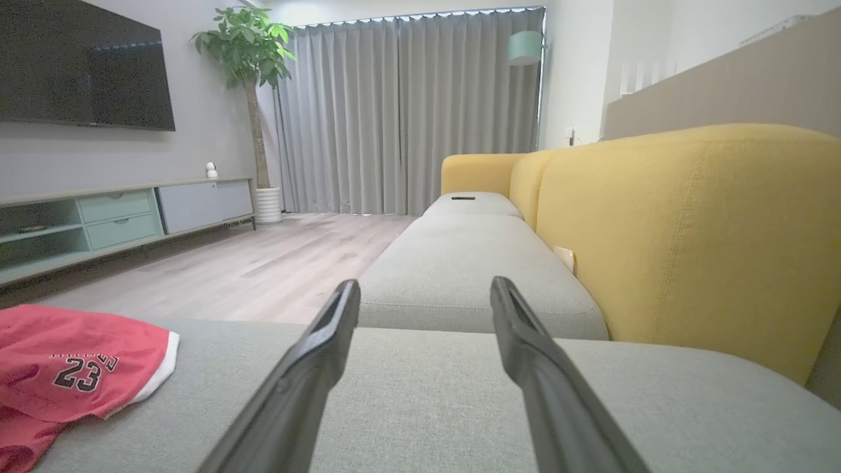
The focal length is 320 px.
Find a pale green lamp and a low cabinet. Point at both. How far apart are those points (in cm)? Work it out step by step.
Pale green lamp: at (525, 49), depth ≈ 279.4 cm
Low cabinet: at (98, 217), depth ≈ 173.1 cm
Offset across the image ≈ 315.0 cm
Depth offset = 279.4 − 173.1 = 106.3 cm
Total distance = √(offset across the image² + depth offset²) = √(315.0² + 106.3²) = 332.5 cm
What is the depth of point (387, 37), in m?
3.388
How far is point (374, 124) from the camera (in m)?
3.670
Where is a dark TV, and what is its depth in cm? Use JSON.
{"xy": [78, 65], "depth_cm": 176.9}
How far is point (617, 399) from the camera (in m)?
0.325
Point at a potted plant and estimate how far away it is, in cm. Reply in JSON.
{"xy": [247, 46], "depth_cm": 282.8}
